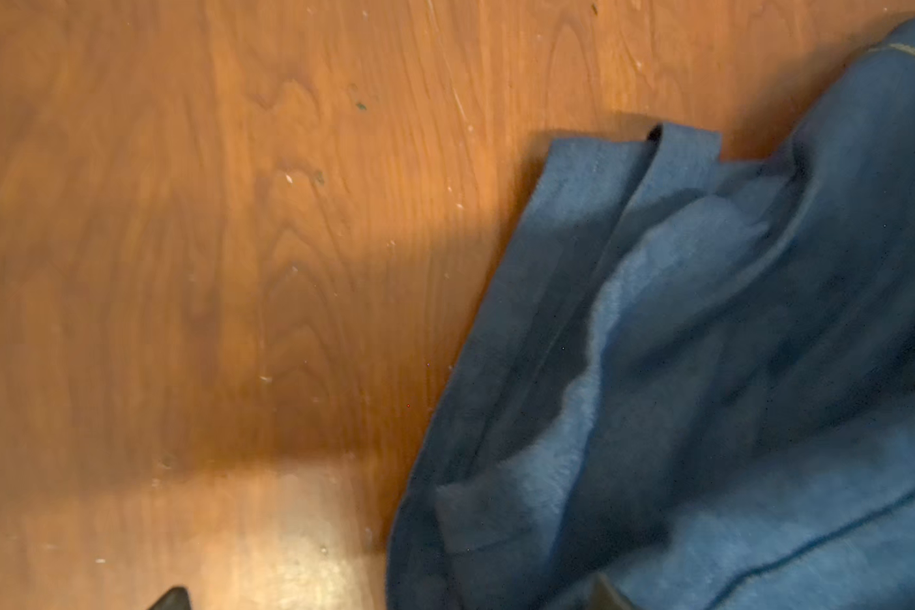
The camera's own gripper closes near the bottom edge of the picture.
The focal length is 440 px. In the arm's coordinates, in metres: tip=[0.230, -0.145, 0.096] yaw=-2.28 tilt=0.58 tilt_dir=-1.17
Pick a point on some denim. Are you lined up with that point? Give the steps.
Denim: pixel (816, 304)
Going straight down, the gripper lands at: (328, 496)
Gap right in the image ≈ 0.228 m
Gap up in the image ≈ 0.076 m
Image right, in the arm's axes = (cos(yaw), sin(yaw)) = (cos(-2.28), sin(-2.28)) = (-0.651, -0.759)
Image up, in the arm's axes = (-sin(yaw), cos(yaw)) = (0.759, -0.651)
Move = gap right × image right + gap up × image up = 0.228 × (-0.651, -0.759) + 0.076 × (0.759, -0.651) = (-0.091, -0.223) m
New position = tip + move = (0.230, -0.145) + (-0.091, -0.223) = (0.139, -0.368) m
Length of the move = √((-0.091)² + (-0.223)²) = 0.241 m
Lined up (within 0.02 m)? 0.241 ≥ 0.02, so no
